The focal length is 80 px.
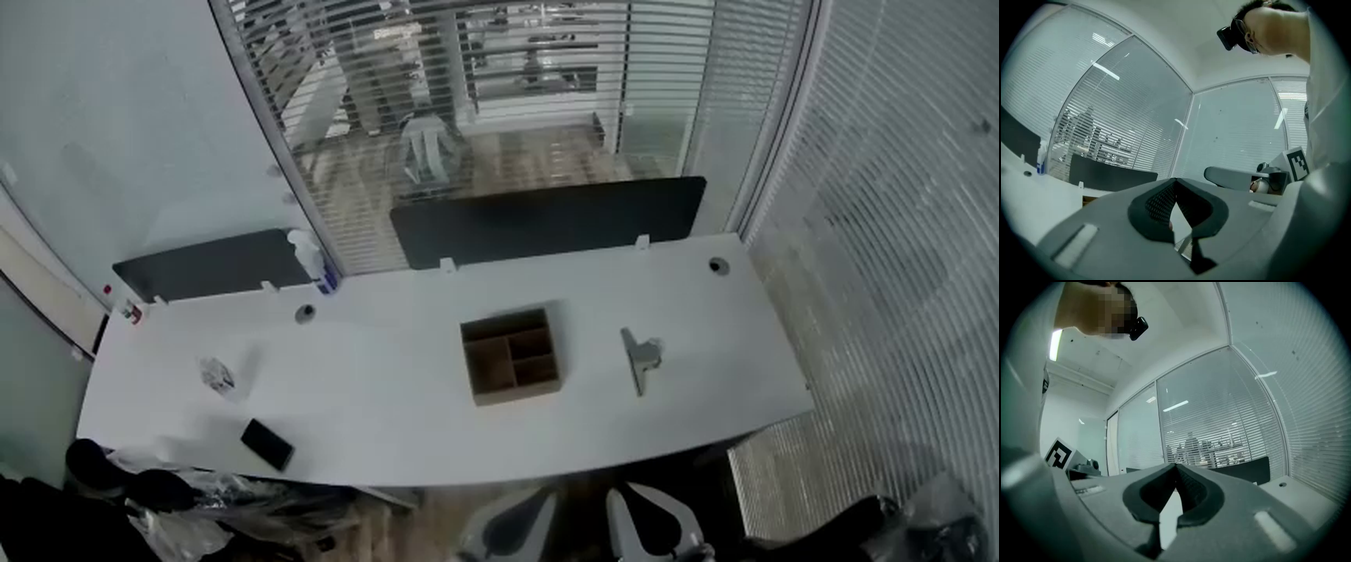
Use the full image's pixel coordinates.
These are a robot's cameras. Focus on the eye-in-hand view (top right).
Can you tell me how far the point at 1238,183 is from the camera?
0.095 meters

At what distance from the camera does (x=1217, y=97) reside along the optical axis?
37.12 inches

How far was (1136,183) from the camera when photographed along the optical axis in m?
0.672

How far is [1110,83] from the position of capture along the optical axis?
1.587ft

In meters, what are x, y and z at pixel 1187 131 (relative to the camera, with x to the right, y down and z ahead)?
(0.152, -0.099, 1.103)

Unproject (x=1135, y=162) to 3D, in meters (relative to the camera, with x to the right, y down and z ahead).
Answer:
(-0.378, 0.212, 0.707)

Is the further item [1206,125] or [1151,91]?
[1206,125]

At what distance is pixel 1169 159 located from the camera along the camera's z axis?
1.007m

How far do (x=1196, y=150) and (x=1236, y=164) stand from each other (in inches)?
17.30

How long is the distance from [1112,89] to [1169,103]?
0.608 metres

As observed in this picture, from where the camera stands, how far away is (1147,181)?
76.0 cm

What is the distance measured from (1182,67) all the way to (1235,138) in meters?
1.253

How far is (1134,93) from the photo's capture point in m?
0.645

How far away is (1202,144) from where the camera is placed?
89.7cm

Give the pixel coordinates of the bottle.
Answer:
(1040, 159)

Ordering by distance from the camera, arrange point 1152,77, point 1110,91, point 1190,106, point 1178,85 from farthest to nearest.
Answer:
point 1190,106
point 1178,85
point 1152,77
point 1110,91

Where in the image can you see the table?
(1022, 202)

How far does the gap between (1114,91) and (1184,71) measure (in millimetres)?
1079

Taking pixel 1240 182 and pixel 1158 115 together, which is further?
pixel 1158 115
